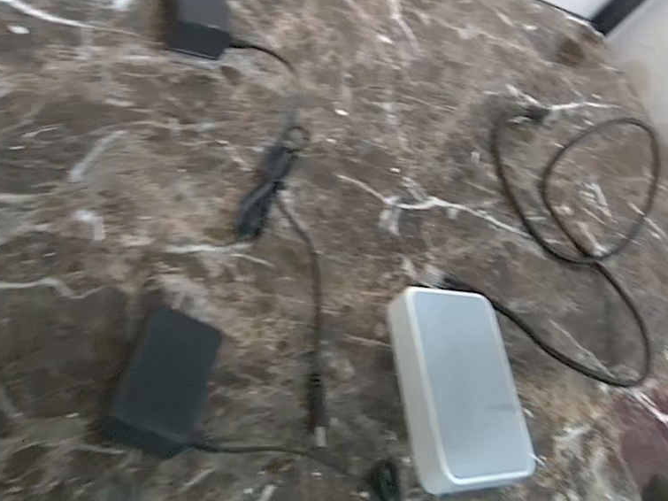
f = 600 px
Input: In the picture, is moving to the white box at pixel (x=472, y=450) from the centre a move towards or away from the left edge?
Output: away from
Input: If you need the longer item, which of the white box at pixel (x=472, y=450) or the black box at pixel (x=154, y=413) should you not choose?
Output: the black box
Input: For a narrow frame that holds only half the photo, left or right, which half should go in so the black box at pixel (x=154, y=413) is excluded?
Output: right
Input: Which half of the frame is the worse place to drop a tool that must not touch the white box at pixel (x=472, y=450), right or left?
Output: right
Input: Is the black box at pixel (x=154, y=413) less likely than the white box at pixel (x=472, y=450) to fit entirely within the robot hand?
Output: no
